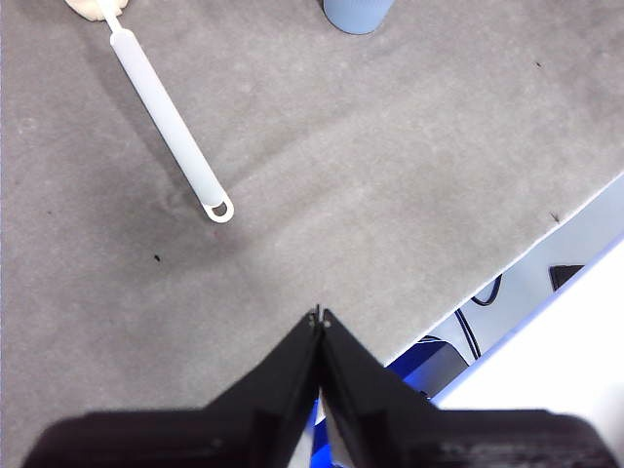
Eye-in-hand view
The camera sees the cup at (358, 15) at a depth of thirty-seven centimetres.
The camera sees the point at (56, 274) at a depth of twenty-nine centimetres.
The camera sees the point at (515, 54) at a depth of forty-three centimetres.
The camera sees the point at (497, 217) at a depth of thirty-six centimetres.
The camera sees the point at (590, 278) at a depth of thirty-six centimetres.
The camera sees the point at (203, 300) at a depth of thirty centimetres.
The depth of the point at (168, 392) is twenty-eight centimetres.
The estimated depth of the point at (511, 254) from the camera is thirty-five centimetres.
